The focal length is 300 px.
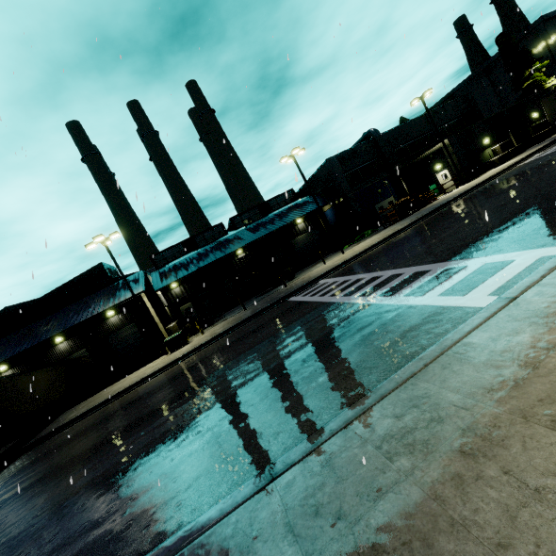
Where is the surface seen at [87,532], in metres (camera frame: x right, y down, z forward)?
(-3.58, 4.78, 5.71)

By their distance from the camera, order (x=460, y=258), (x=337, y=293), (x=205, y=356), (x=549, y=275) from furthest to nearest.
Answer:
(x=205, y=356)
(x=337, y=293)
(x=460, y=258)
(x=549, y=275)

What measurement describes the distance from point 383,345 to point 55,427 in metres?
19.8

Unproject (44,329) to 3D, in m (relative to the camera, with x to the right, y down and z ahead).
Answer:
(-19.96, 4.39, 25.76)

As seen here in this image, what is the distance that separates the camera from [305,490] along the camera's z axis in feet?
11.9

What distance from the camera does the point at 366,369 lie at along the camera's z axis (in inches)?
243

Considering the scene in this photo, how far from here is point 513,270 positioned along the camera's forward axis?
7.02m

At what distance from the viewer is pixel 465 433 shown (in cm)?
326

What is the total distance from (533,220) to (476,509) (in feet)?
34.0

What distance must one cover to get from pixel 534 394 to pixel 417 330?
11.1 feet

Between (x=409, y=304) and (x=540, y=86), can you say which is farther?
(x=540, y=86)

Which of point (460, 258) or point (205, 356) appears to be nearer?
point (460, 258)

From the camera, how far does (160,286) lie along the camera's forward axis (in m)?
31.8

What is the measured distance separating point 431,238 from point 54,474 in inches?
712

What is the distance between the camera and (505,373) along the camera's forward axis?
3771 mm

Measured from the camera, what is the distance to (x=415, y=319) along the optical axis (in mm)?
7209

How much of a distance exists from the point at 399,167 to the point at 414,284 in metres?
33.3

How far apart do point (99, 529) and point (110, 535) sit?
590 mm

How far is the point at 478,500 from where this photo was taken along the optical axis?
258 centimetres

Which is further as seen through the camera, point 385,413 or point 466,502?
point 385,413

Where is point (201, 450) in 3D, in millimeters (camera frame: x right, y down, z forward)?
(-1635, 3680, 6472)

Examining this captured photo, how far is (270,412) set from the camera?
652 cm

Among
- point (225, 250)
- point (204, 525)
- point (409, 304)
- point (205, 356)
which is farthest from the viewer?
point (225, 250)
